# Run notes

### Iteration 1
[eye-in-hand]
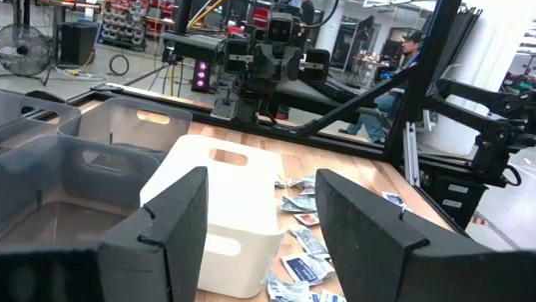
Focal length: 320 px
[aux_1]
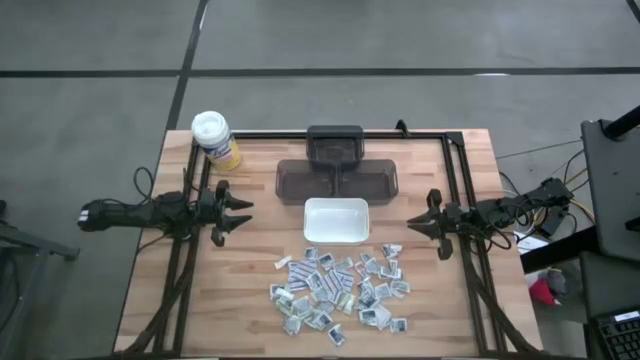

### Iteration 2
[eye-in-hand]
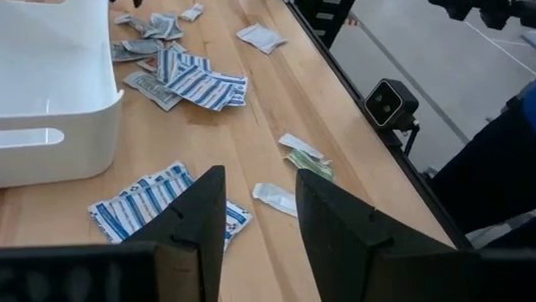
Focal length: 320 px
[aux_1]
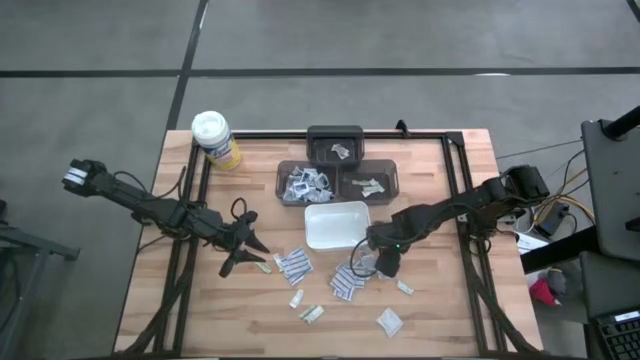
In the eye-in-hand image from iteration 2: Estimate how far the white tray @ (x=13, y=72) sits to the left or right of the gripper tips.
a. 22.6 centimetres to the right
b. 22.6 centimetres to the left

b. 22.6 centimetres to the left

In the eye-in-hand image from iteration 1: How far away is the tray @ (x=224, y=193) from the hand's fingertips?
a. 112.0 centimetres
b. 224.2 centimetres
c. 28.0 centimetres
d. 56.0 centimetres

c. 28.0 centimetres

